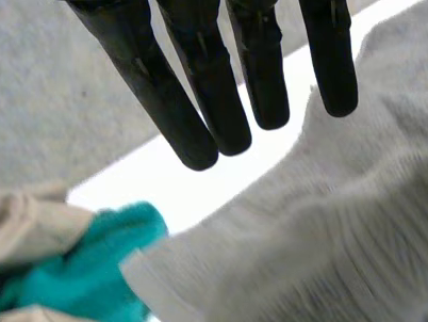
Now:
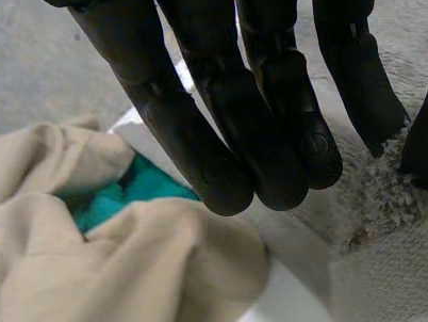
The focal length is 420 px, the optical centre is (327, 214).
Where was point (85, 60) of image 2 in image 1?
[86, 113]
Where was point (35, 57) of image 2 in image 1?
[42, 105]
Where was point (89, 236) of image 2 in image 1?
[0, 320]
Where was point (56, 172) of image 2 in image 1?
[6, 241]
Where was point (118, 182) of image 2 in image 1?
[60, 255]
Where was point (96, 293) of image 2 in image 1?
out of view
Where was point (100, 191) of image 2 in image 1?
[40, 262]
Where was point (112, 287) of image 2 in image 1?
out of view
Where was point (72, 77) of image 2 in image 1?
[71, 126]
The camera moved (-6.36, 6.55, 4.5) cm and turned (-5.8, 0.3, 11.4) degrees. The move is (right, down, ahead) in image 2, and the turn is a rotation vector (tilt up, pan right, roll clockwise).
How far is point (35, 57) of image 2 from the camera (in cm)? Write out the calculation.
Same point in image 1: (42, 105)
Lens distortion: too large to triangulate
Estimated depth ≈ 49.5 cm
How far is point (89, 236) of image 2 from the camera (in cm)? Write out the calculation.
Same point in image 1: (0, 320)
Lens distortion: too large to triangulate
Estimated depth ≈ 21.0 cm
